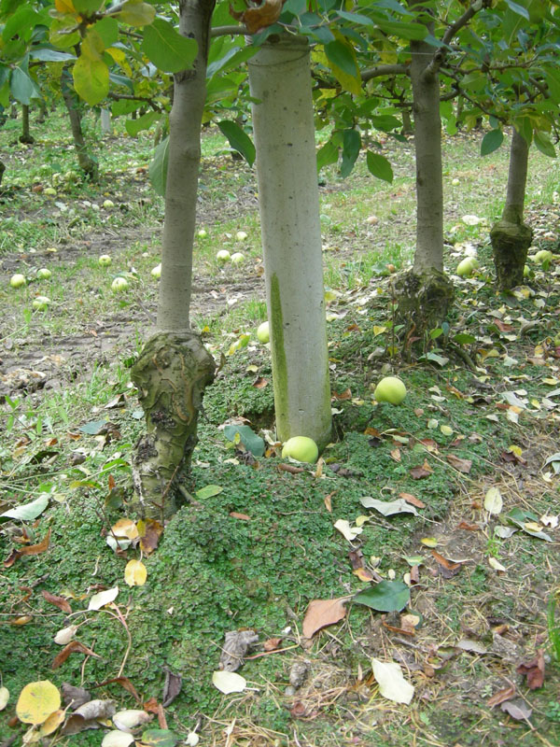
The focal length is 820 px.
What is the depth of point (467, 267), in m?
2.565
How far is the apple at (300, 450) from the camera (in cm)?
175.0
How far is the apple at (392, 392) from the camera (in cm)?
195.0
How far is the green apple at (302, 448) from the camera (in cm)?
175.0
